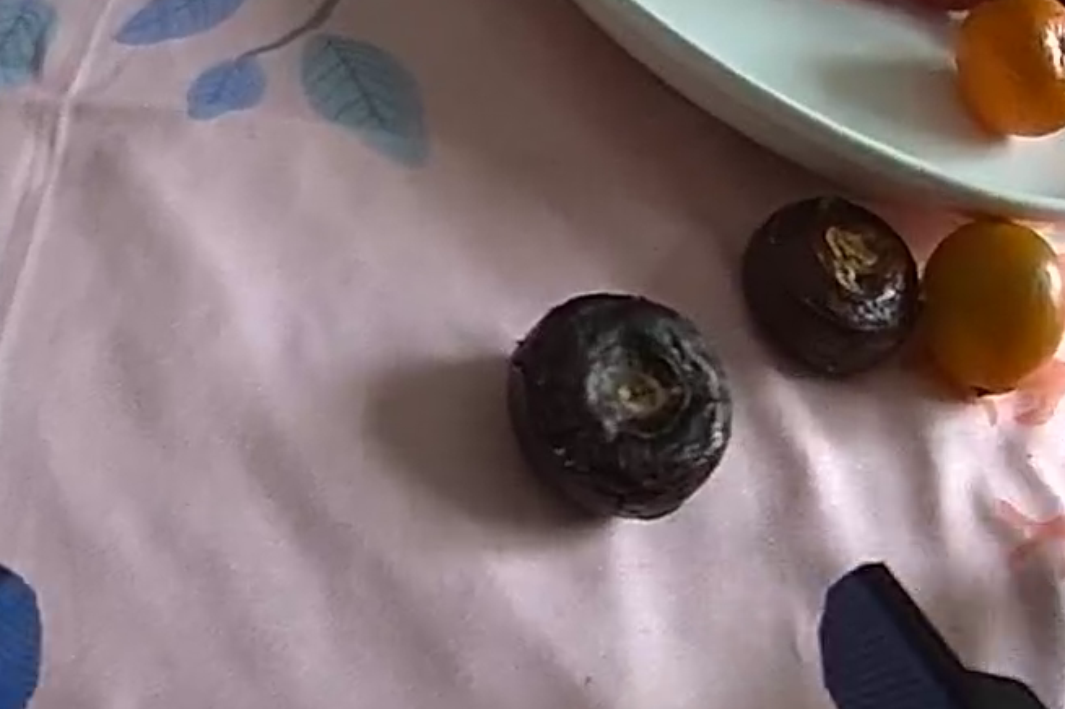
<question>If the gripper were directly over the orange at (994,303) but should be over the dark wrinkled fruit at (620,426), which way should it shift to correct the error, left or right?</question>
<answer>left</answer>
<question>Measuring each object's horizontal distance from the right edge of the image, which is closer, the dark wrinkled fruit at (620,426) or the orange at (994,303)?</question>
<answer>the orange</answer>
